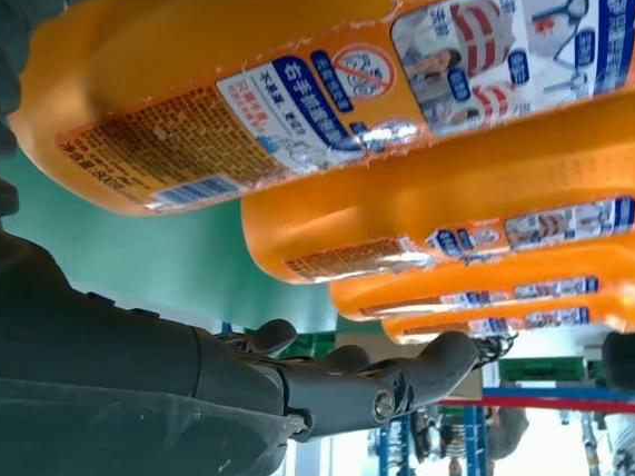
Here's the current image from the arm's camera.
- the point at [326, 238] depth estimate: 23.2 centimetres
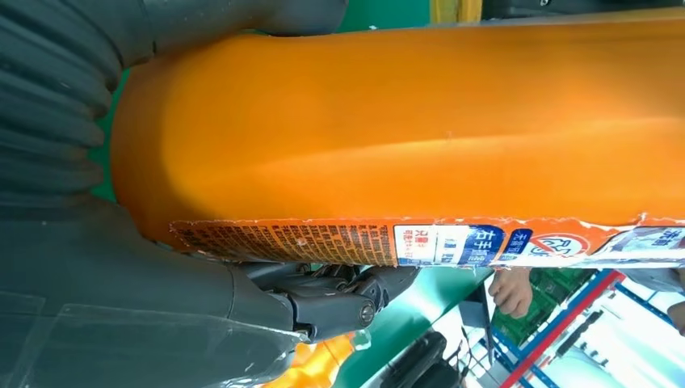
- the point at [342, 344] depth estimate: 44.9 centimetres
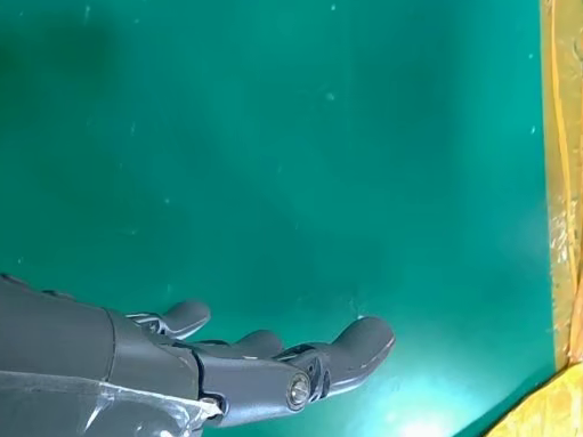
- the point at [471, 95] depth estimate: 22.1 centimetres
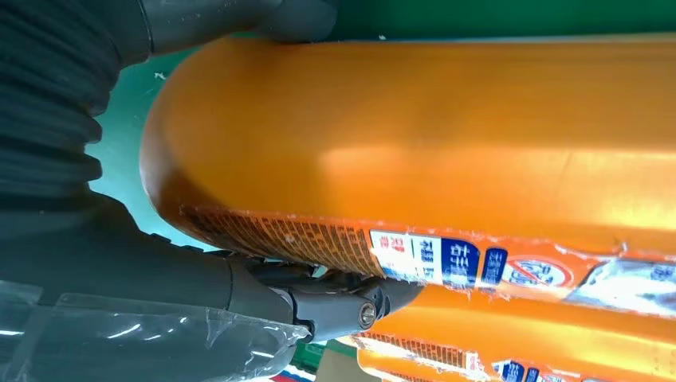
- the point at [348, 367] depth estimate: 74.3 centimetres
